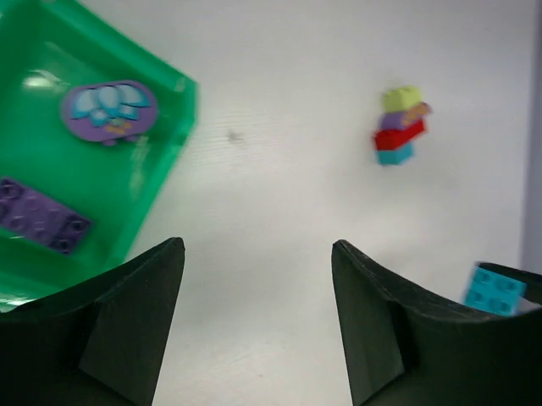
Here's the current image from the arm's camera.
The arm's lateral step to align the jaws with the purple brick near x=30, y=215 is 157mm to the left.
Depth-wise, along the approach, the cyan-blue lego near x=495, y=293 lies in front of the fingers by 20mm.
Straight-line range from the fingertips to the red lego near x=388, y=139: 303mm.
With respect to the fingers, the cyan-blue lego near x=495, y=293 is located on the right.
